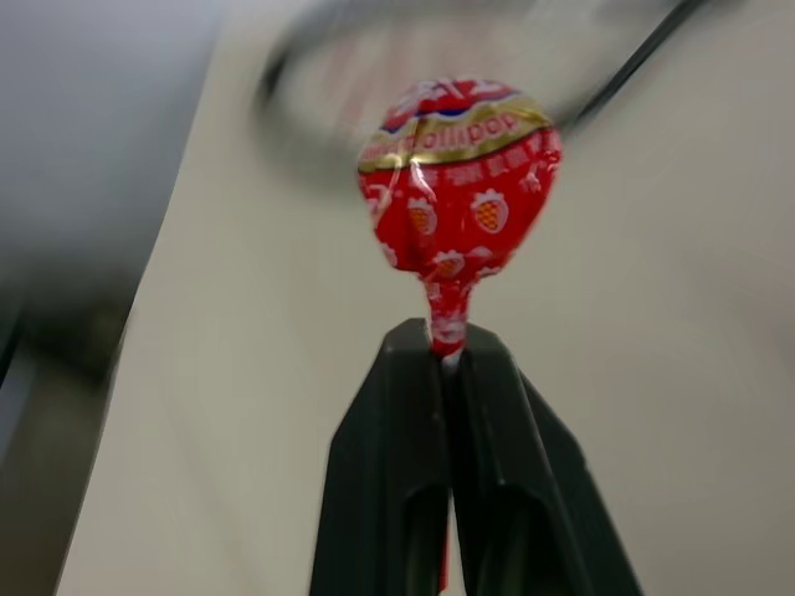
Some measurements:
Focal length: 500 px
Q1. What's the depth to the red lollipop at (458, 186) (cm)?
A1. 7.2 cm

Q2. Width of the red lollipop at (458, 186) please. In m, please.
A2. 0.028 m

